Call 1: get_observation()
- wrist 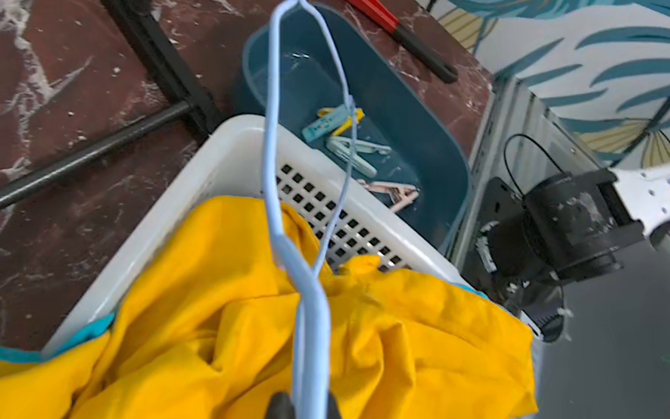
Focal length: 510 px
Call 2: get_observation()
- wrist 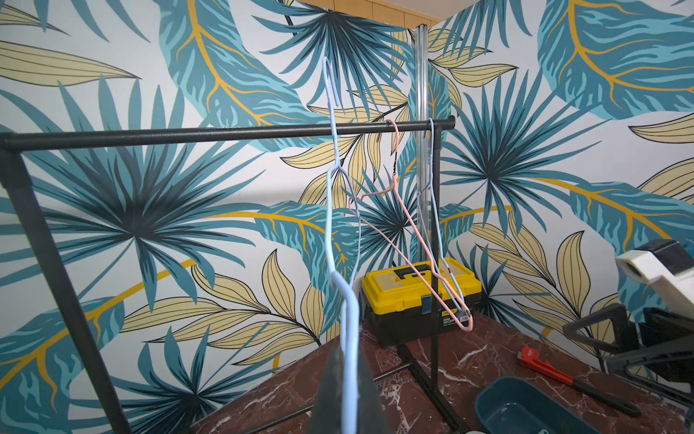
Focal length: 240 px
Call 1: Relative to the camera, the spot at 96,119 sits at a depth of 39.0 centimetres.
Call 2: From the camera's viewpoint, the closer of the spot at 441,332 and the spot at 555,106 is the spot at 555,106.
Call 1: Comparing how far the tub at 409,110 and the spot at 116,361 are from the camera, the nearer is the spot at 116,361.
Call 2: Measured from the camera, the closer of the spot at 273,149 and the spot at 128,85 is the spot at 128,85.
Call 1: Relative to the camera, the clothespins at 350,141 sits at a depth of 50.9 centimetres.
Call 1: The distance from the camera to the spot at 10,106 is 35.6 centimetres.
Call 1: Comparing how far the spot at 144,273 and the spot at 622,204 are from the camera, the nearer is the spot at 144,273.
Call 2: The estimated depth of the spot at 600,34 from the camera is 53.2 centimetres.
